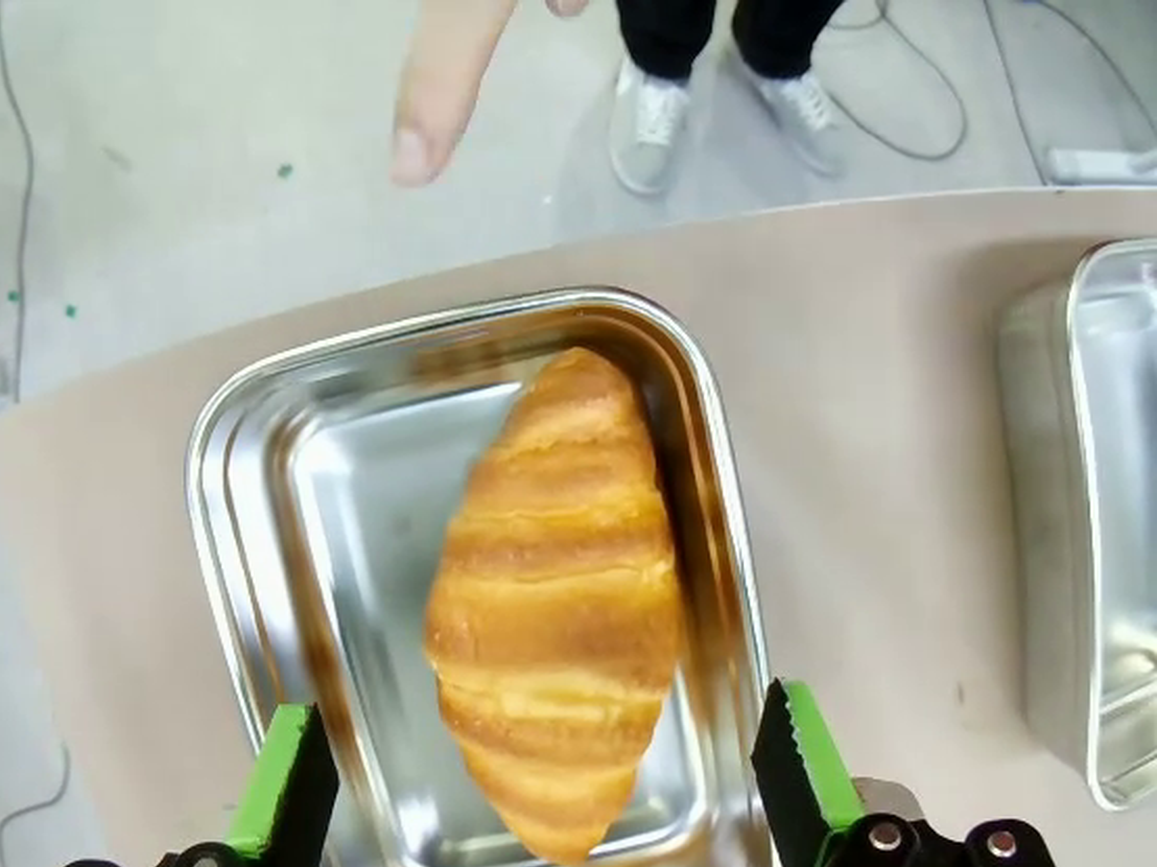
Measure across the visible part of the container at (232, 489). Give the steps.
Real size ≈ 13.0 cm
Opposite edges: (238, 706), (758, 602)
Size in pixels = sqrt((758 - 238)^2 + (706 - 602)^2) = 530 px
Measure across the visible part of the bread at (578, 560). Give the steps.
Real size ≈ 11.5 cm
Opposite edges: (485, 797), (640, 407)
Size in pixels = sqrt((640 - 485)^2 + (797 - 407)^2) = 420 px
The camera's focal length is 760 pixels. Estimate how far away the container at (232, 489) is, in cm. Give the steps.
Depth = focal length * real size / size in pixels = 760 * 13.0 / 530 = 18.6 cm
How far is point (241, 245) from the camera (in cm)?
109.7
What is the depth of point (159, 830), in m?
0.24
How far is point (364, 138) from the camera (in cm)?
107.2
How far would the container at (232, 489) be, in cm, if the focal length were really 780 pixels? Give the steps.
Depth = focal length * real size / size in pixels = 780 * 13.0 / 530 = 19.1 cm
